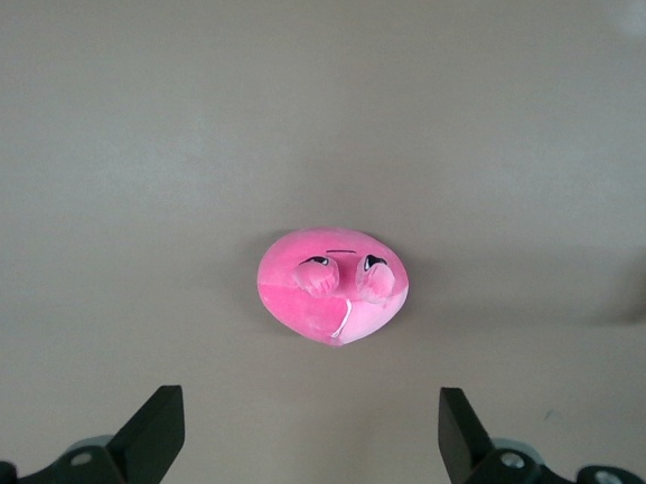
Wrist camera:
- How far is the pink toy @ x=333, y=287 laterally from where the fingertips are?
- Right: 0.4 cm
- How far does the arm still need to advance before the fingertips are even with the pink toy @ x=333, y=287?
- ~31.3 cm
